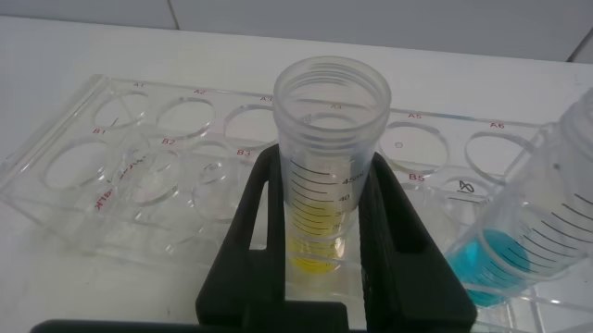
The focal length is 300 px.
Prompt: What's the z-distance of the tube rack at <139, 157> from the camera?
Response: 0.224 m

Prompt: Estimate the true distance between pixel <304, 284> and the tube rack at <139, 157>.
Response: 0.153 m

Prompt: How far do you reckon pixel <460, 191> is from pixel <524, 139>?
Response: 0.080 m

